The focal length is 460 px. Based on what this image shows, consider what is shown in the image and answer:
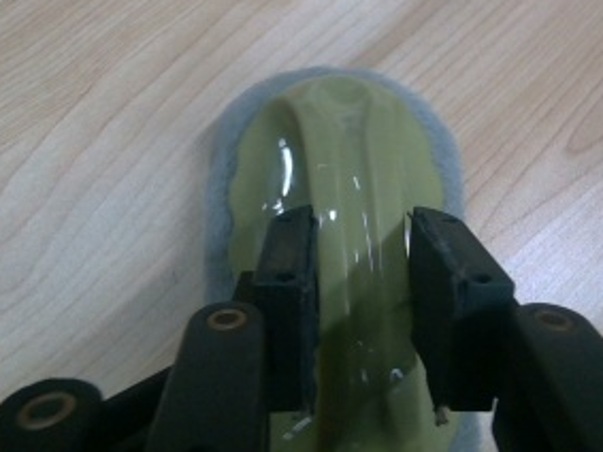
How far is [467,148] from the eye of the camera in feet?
0.547

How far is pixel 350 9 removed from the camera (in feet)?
0.579

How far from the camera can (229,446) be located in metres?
0.051

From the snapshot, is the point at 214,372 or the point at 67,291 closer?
the point at 214,372

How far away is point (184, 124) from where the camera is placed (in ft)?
0.543

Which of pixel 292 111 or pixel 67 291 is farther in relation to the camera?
pixel 67 291

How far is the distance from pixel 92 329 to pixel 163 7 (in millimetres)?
118

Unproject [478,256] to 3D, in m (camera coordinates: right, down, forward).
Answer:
(0.032, 0.006, 0.083)

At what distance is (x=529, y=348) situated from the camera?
0.065 metres

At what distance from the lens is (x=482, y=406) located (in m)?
0.080

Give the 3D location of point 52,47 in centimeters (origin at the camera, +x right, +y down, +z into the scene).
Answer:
(-9.0, -6.4, 17.0)

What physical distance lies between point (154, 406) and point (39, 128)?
0.434ft

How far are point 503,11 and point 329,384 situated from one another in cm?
16.1

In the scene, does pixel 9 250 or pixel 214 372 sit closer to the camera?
pixel 214 372

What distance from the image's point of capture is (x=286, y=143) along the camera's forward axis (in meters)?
0.113

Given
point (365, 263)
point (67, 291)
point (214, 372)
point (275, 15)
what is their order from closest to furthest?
point (214, 372) → point (365, 263) → point (67, 291) → point (275, 15)

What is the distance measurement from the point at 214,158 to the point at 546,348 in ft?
0.411

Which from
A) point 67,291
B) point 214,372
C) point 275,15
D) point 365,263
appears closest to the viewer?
point 214,372

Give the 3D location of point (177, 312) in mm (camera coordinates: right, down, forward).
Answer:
(-40, 28, 153)

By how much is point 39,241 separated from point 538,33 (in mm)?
197

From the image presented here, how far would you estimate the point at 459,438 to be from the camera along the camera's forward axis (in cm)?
14.6

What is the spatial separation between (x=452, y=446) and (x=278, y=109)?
0.386 feet

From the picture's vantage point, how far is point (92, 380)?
0.148 meters
